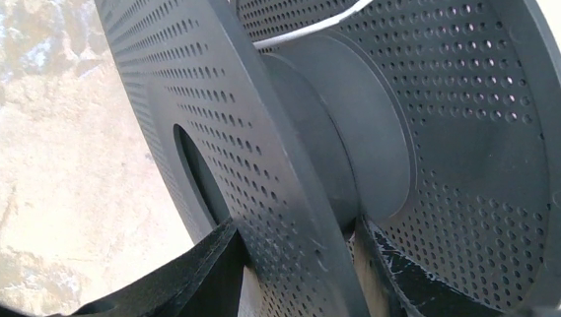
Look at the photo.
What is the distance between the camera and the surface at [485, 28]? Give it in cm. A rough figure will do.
~10 centimeters.

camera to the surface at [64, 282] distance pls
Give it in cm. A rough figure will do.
~31 centimeters.

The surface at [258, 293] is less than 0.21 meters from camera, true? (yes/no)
Yes.

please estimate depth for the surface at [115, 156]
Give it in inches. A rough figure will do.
~12 inches.

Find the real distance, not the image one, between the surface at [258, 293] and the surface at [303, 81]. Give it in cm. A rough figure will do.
~7 centimeters.

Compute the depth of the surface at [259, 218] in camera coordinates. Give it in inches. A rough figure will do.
~4 inches.

